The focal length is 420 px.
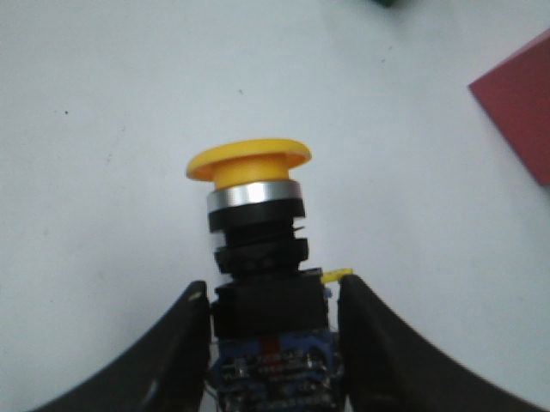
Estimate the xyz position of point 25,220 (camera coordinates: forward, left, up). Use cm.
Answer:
(16.5, 9.5, -0.9)

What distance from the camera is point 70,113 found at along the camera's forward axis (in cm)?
17.4

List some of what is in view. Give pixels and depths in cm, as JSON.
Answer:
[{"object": "button", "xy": [258, 257], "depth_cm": 11.1}]

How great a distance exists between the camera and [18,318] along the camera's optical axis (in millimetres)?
160

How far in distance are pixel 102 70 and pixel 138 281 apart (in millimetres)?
89

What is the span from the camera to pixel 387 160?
0.19 metres

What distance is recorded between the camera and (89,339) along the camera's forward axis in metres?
0.16

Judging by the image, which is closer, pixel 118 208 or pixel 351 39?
pixel 118 208

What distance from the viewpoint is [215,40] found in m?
0.19

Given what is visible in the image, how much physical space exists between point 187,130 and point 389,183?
0.09 meters

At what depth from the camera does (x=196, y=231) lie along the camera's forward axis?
0.574ft

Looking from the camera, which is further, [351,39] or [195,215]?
[351,39]

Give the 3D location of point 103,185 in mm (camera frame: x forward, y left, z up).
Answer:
(172, 68, 4)

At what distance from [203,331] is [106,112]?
115mm

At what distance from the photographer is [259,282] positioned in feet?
0.36

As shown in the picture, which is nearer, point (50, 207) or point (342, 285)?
point (342, 285)

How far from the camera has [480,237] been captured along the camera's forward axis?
0.19m

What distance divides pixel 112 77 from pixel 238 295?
0.389 ft
